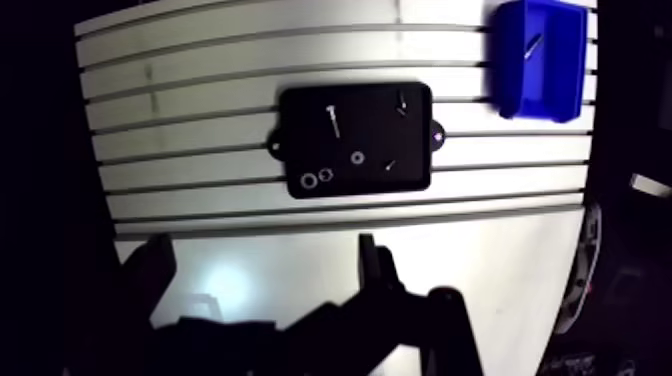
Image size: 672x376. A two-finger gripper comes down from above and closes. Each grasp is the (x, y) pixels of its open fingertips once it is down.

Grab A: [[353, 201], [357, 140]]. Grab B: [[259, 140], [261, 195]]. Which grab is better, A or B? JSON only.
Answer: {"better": "A", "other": "misses"}

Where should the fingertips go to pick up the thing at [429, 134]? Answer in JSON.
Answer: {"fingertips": [[357, 198], [358, 143]]}

